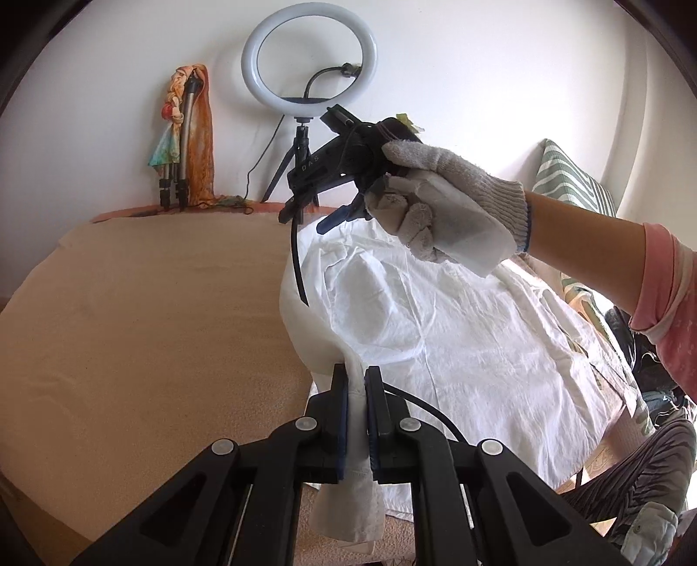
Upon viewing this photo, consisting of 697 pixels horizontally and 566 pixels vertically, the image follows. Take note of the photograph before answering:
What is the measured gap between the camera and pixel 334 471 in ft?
0.211

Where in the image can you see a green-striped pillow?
(571, 186)

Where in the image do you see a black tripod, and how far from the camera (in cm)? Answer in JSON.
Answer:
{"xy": [302, 143], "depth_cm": 47.2}

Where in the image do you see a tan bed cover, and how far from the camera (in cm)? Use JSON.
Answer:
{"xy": [144, 330], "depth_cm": 22.7}

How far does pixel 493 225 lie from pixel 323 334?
0.496ft

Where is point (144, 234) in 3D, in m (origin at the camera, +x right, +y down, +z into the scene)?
(-0.387, -0.124, 0.376)

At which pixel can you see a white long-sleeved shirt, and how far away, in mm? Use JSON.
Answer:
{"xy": [458, 330], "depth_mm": 334}

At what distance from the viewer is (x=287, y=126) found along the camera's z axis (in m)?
0.487

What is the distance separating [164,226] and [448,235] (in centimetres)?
49.5

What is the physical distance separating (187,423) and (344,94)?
22.02 inches

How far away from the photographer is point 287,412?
20.6 cm

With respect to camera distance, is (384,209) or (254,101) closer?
(384,209)

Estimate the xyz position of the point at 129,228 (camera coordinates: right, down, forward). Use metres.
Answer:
(-0.446, -0.143, 0.382)

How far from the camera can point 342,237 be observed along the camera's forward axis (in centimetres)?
47.5

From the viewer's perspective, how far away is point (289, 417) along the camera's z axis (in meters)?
0.202

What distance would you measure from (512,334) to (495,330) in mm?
34

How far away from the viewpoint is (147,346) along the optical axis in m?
0.214

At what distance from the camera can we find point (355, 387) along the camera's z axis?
0.110m

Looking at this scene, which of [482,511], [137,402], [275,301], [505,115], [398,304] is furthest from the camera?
[505,115]

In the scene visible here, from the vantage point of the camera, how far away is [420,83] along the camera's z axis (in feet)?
1.514

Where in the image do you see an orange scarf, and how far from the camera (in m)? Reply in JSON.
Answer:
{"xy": [200, 138], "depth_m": 0.434}

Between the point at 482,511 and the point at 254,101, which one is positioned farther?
the point at 254,101
